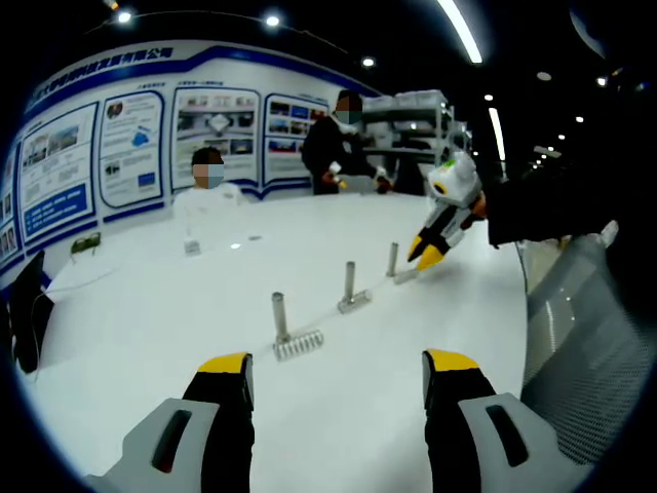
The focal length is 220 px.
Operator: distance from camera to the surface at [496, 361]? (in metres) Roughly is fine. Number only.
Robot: 0.17
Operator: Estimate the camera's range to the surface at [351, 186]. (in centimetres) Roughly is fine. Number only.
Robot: 156
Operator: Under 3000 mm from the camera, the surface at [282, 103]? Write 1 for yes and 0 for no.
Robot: 1
